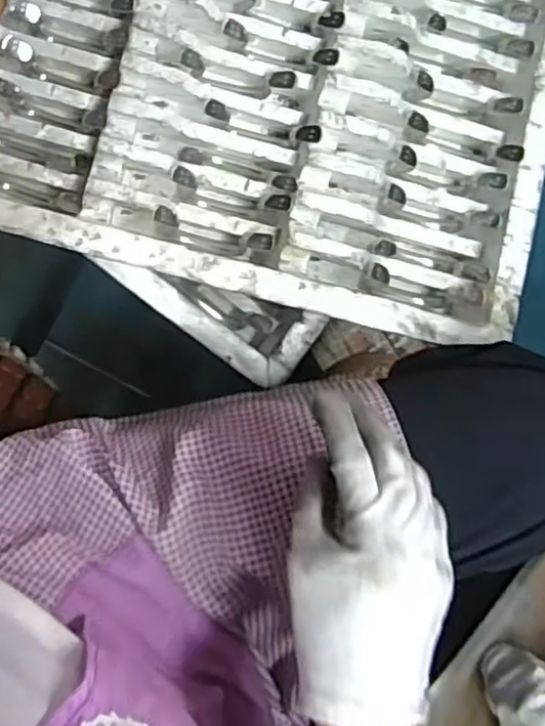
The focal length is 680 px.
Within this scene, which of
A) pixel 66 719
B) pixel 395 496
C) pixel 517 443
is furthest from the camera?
pixel 517 443

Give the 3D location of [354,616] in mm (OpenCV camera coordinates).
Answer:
(35, 107, 364)

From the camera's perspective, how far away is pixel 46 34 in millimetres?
516

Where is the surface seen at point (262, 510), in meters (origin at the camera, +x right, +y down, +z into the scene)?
(-0.009, 0.089, 0.504)

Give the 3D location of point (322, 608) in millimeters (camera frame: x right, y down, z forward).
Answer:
(21, 107, 371)

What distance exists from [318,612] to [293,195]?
0.982 ft

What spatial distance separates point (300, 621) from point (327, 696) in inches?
1.18

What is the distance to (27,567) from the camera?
0.472 meters

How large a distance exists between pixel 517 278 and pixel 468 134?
13.3cm

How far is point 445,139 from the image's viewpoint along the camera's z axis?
24.04 inches

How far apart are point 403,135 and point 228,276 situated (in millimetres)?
221

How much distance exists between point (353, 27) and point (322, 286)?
0.715 feet

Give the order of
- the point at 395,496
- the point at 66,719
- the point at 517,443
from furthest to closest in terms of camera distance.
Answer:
the point at 517,443 → the point at 395,496 → the point at 66,719

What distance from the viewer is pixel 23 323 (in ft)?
4.018

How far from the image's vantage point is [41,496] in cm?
50.5

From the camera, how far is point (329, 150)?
0.543 m

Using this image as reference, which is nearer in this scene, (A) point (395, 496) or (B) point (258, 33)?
(A) point (395, 496)

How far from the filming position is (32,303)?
121.7 cm

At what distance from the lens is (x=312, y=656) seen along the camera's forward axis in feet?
1.217

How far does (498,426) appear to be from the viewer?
1.614ft

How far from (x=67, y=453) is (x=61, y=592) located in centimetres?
8.7

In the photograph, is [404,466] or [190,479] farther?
[190,479]
